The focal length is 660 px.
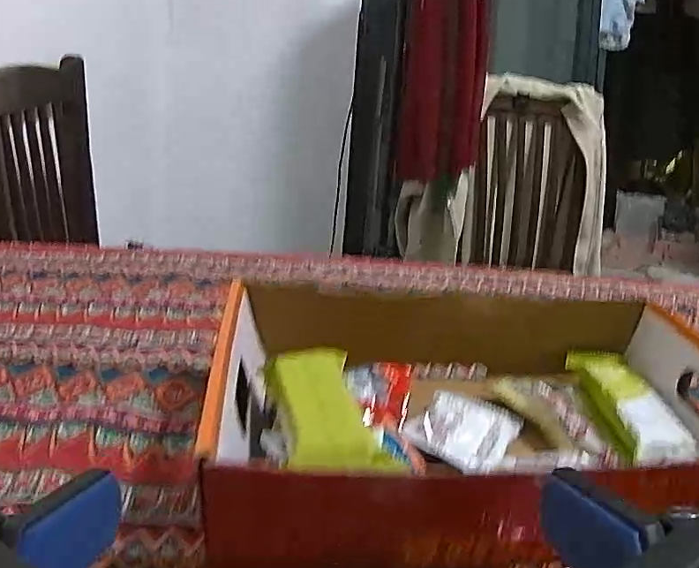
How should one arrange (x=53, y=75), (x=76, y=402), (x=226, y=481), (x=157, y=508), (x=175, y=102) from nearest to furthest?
1. (x=226, y=481)
2. (x=157, y=508)
3. (x=76, y=402)
4. (x=53, y=75)
5. (x=175, y=102)

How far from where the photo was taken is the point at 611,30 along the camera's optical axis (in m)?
2.36

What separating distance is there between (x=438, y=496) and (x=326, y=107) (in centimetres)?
179.6

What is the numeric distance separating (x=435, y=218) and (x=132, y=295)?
1.17 meters

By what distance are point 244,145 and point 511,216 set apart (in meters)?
0.81

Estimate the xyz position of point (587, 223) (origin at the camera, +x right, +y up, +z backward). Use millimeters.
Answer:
(650, 170, -1722)

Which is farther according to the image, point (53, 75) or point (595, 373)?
point (53, 75)

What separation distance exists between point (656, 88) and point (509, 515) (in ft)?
12.68

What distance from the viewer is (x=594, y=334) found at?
1.628 ft

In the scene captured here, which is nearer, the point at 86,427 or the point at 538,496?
the point at 538,496

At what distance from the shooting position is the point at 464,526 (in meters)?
0.27

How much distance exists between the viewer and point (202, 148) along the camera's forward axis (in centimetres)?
192.3

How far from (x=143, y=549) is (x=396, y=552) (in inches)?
4.79

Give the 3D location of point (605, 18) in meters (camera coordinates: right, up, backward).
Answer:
(1.014, 1.052, -2.325)

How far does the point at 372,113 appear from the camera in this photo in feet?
5.97

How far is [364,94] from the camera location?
1.83 metres

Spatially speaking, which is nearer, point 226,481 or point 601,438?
point 226,481

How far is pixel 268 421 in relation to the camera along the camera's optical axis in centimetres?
42.0

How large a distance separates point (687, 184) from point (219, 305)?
3912 mm

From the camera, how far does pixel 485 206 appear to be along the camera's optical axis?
5.609 ft

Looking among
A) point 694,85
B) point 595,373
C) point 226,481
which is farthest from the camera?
point 694,85

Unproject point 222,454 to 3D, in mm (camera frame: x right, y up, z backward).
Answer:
(-56, -75, -280)

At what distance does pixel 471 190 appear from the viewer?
169.0 cm
